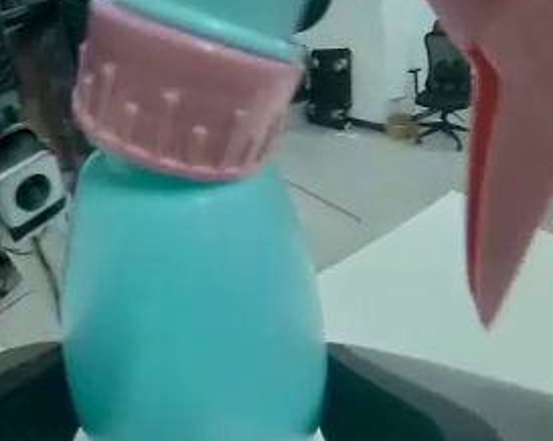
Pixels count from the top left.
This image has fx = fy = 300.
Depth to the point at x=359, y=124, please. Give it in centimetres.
363.0 cm
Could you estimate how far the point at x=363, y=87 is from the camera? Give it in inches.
132.0 in
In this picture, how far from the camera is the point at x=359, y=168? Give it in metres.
2.785 m
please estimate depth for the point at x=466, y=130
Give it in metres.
3.003 m
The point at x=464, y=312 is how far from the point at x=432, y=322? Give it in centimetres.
6.0 cm
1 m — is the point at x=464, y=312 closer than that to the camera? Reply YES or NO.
YES
